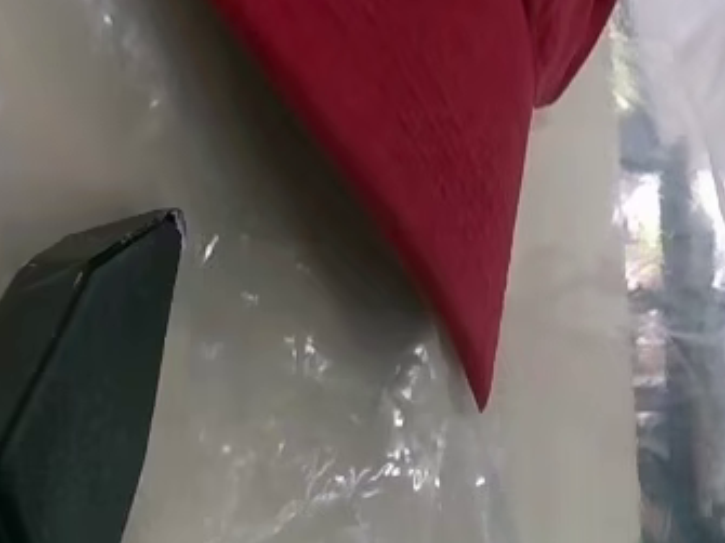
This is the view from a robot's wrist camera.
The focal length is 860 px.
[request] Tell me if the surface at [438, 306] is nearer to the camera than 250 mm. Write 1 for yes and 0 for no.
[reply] 1
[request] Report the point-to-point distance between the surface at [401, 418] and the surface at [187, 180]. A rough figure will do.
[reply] 57 mm
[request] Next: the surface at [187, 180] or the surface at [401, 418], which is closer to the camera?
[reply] the surface at [187, 180]
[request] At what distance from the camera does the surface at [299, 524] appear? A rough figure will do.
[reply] 127 mm
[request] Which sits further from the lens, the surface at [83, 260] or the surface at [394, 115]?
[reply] the surface at [394, 115]
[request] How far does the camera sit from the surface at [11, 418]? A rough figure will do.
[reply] 65 mm
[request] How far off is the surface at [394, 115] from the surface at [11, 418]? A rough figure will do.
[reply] 67 mm
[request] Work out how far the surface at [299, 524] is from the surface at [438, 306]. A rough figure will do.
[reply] 37 mm
